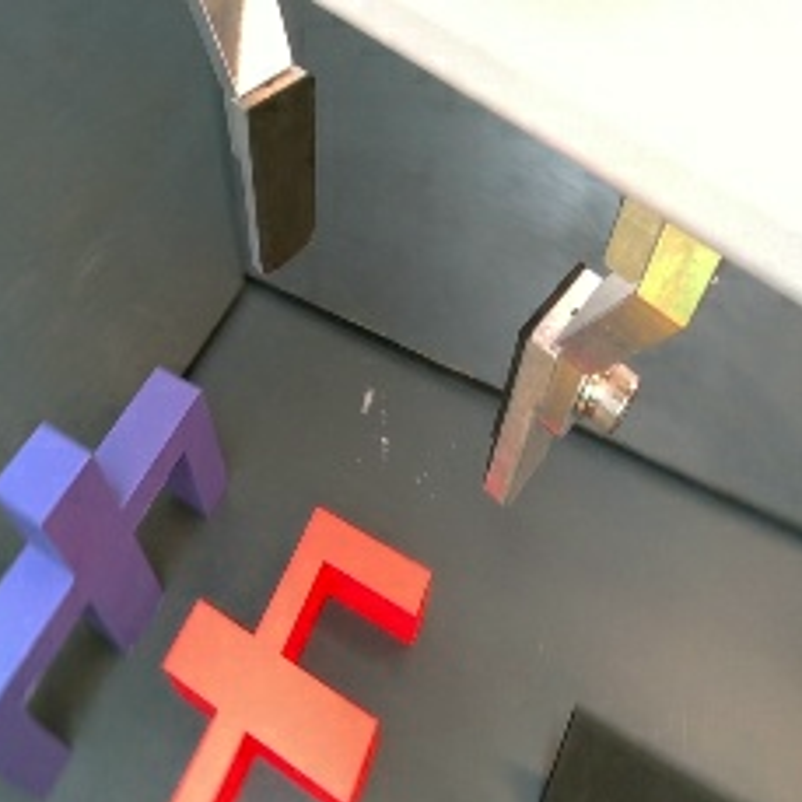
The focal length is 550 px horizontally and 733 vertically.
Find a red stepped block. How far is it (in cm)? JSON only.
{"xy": [264, 705], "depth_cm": 25.1}
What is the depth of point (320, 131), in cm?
39.4
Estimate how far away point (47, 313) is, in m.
0.321
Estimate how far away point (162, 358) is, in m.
0.367
